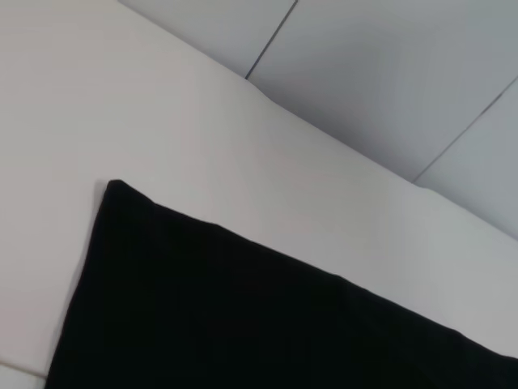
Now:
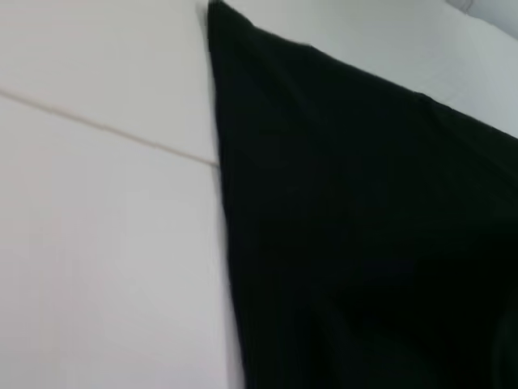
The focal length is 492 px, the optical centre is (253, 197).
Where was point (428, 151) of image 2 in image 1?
[329, 347]
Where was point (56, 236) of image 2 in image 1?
out of view
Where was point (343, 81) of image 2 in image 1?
[246, 264]
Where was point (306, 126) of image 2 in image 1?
[181, 321]
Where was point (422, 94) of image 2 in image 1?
[338, 276]
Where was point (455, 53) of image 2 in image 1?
[391, 227]
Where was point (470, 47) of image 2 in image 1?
[410, 220]
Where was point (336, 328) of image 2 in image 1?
out of view
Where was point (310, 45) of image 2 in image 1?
[217, 224]
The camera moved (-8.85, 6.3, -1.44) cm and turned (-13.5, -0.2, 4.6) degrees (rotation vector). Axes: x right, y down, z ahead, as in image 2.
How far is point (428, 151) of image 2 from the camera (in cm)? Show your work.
In image 1: (329, 347)
Lens distortion: small
Without the rotation = (329, 347) rotated by (13.5, 0.2, -4.6) degrees = (334, 221)
Parallax in x = 334 - 428 = -94 px
Pixels from centre = 334 - 253 = 81 px
Depth = (focal length * move right - pixels from centre * move ahead) / parallax = (492 * (-8.85) - 81 * (-1.44)) / (-94) = (-4354.2 - (-116.64)) / (-94) = -4237.56 / (-94) = 45.1 cm
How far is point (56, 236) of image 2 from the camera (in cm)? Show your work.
In image 1: out of view, so can't triangulate
Estimated depth ~ 23.2 cm
